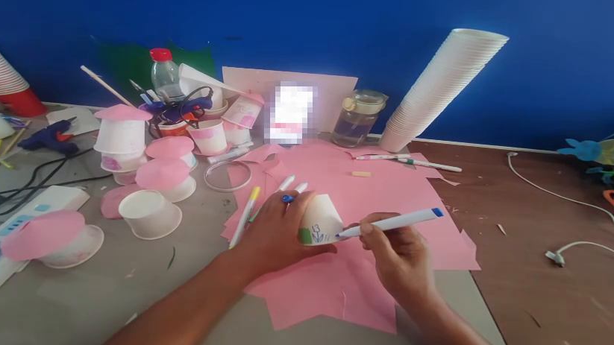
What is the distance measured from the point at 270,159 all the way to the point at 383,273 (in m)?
0.288

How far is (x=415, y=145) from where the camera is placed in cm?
58.4

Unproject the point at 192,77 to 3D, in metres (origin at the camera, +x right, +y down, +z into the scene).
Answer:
(-0.200, -0.218, 0.363)

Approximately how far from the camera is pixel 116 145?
31.3 centimetres

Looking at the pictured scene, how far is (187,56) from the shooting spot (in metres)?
0.354

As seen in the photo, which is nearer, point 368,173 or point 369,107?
point 369,107

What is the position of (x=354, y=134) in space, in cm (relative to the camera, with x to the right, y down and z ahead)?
(9.8, -10.5, 49.3)

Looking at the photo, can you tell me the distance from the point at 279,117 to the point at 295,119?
32 millimetres

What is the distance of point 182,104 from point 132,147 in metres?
0.118

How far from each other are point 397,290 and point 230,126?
385 mm

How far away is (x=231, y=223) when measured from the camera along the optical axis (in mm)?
373

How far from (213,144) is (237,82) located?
17.0 centimetres

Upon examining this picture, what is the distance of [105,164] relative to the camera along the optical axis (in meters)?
0.339

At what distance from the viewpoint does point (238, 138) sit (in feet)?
1.522

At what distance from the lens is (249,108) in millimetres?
430

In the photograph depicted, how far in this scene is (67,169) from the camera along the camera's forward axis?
395 mm

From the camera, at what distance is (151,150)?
1.182 feet

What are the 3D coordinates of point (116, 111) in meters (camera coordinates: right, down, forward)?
(-0.273, -0.113, 0.295)

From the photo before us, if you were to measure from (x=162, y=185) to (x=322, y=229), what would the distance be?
0.765 feet
